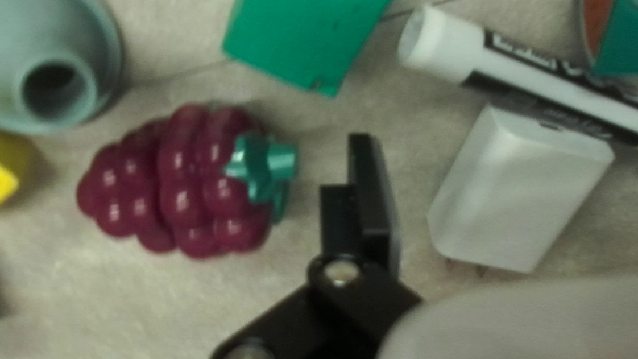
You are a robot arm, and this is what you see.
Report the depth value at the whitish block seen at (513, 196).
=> 193 mm
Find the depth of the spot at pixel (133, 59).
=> 190 mm
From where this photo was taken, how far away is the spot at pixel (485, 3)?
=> 179 mm
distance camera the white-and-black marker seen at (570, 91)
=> 178 mm
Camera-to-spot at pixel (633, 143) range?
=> 190 mm
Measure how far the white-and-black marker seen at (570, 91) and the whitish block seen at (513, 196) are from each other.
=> 37 mm
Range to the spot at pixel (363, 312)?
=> 103 mm
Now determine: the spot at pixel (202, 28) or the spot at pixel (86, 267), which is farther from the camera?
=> the spot at pixel (86, 267)
